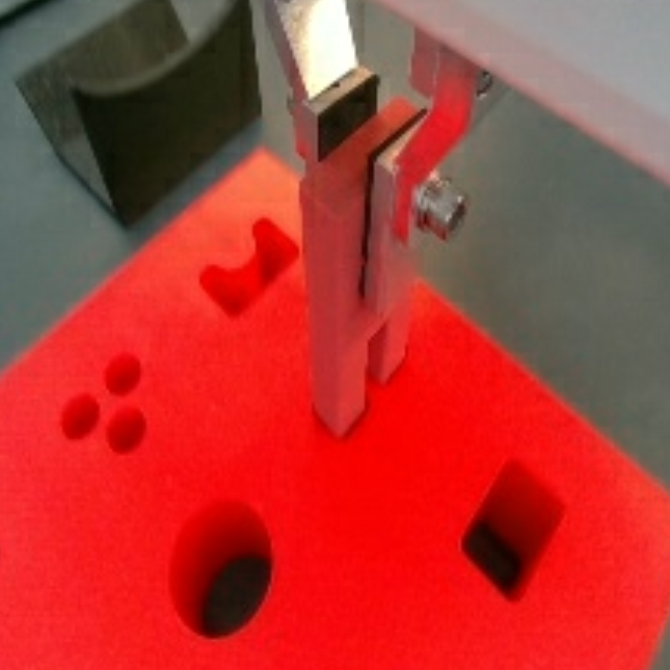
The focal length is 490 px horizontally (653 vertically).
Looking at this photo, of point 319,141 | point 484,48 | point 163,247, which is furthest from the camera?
point 163,247

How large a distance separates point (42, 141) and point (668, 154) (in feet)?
1.268

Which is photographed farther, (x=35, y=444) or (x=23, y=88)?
(x=23, y=88)

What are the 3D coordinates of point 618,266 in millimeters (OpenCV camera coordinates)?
(167, -30, 289)

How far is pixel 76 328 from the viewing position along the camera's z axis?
20.8 cm

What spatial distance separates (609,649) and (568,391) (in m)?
0.119

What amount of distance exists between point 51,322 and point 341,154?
0.215 meters

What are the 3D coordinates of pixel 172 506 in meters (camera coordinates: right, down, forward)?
(-0.058, 0.046, 0.172)

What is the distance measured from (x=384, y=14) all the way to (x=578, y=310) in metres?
0.252

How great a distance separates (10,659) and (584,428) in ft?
0.682

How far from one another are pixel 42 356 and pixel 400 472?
15.2 cm

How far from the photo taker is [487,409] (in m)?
0.190

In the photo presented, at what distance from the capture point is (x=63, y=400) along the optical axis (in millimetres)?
192

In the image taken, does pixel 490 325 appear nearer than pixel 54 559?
No

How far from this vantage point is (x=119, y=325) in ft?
0.685

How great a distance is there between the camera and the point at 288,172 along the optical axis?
0.826 ft

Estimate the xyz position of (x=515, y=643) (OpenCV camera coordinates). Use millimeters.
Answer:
(57, 73, 152)

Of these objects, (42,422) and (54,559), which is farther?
(42,422)

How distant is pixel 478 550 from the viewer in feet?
0.699

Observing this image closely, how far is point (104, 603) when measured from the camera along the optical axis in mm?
158

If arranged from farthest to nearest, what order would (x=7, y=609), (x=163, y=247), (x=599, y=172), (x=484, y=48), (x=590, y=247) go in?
(x=599, y=172)
(x=590, y=247)
(x=163, y=247)
(x=7, y=609)
(x=484, y=48)

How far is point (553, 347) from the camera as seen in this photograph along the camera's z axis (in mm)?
264

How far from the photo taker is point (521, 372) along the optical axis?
0.648 feet
